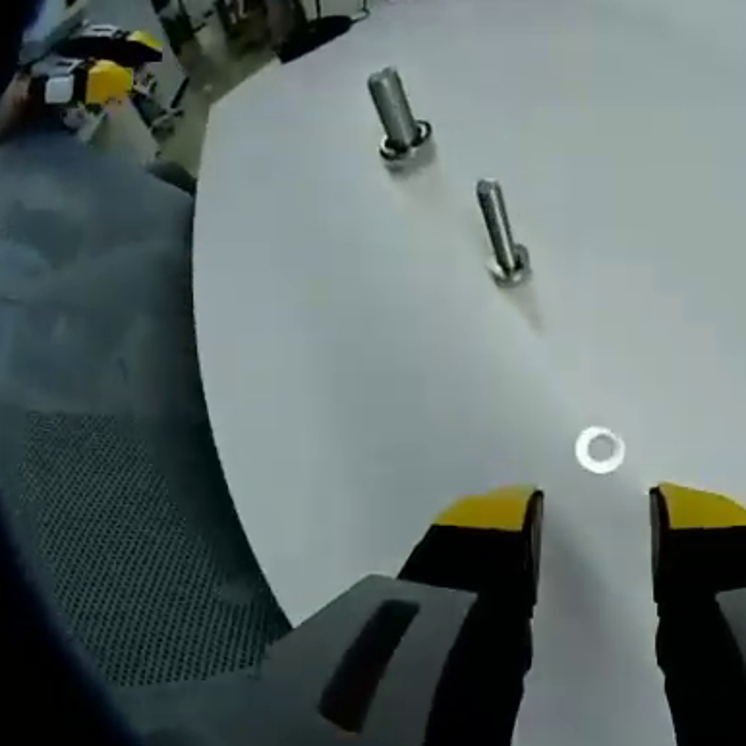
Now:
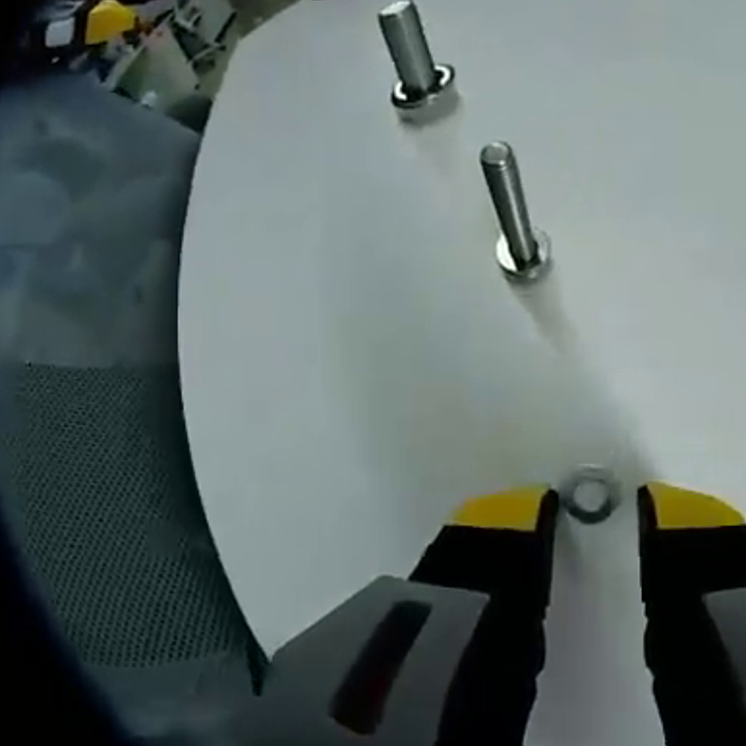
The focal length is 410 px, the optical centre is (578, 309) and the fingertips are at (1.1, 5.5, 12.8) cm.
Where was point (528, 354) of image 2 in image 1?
[520, 351]
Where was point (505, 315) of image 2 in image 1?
[499, 314]
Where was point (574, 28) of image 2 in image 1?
[526, 77]
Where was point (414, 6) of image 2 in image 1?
[397, 73]
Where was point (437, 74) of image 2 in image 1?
[417, 129]
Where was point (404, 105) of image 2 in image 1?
[391, 157]
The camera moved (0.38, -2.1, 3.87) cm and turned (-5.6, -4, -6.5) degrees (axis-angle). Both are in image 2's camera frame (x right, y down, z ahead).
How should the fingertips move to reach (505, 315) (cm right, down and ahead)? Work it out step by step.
Match in image 1: (499, 314)
Lens distortion: small
With the camera's turn undone = (499, 314) rotated by (5.6, 4, 6.5) degrees = (530, 267)
Shift in y = 267 - 315 = -48 px
Pixels from centre = 267 - 309 = -42 px
Depth = (focal length * move down - pixels from centre * move ahead) / shift = (410 * (-2.1) - (-42) * 3.87) / (-48) = (-861 - (-162.54)) / (-48) = -698.46 / (-48) = 14.6 cm
Right of the camera = (x - centre x) * depth / focal length = (505 - 578) * 14.6 / 410 = -2.6 cm
Down from the camera = (y - centre y) * depth / focal length = (315 - 309) * 14.6 / 410 = 0.2 cm
Offset = (right, down, depth) - fingertips = (-2.6, 0.2, 14.6) - (1.1, 5.5, 12.8) = (-3.7, -5.3, 1.8) cm
Is that point where the fingertips would close? no
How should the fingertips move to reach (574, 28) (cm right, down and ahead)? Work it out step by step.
Match in image 1: (526, 77)
Lens distortion: too large to triangulate
Depth ~ 22.5 cm
Right of the camera ~ -0.2 cm
Down from the camera ~ -18.7 cm
Offset = (right, down, depth) - fingertips = (-0.2, -18.7, 22.5) - (1.1, 5.5, 12.8) = (-1.3, -24.2, 9.7) cm
Is that point where the fingertips would close? no
